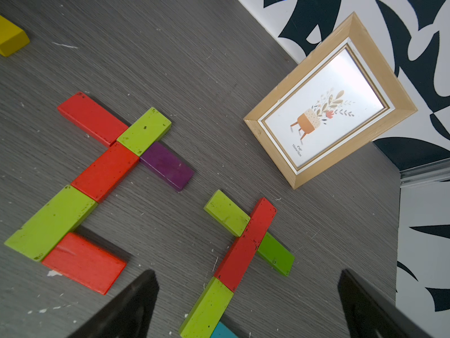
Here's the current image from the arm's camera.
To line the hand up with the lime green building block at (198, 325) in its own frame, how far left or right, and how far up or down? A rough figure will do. 6 cm to the left, 14 cm down
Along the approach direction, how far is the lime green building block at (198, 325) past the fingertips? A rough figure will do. 5 cm
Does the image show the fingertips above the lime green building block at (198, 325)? yes
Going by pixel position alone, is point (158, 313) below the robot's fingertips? yes
